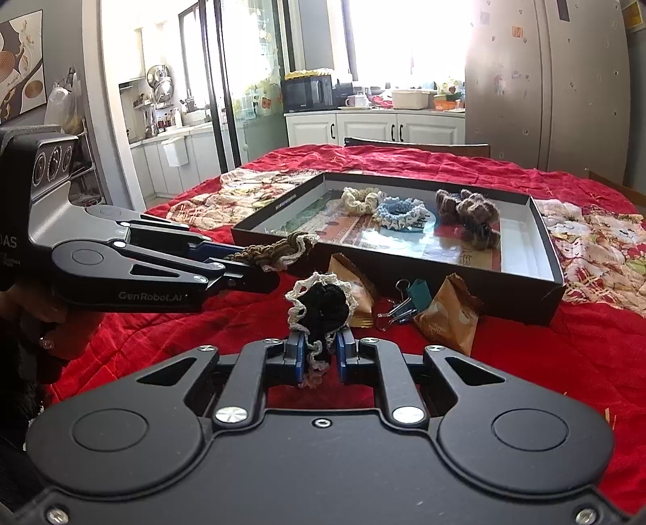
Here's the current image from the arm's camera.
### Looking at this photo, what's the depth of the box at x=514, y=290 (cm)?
19.1 centimetres from the camera.

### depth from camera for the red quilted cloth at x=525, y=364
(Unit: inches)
About 6.5 inches.

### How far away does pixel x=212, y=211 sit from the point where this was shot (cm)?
About 47.6 centimetres.

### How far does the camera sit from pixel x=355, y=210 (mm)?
About 382 millimetres from the camera.

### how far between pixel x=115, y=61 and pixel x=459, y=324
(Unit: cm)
I get 171.4 centimetres.

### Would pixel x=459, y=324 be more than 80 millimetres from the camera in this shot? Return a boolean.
true

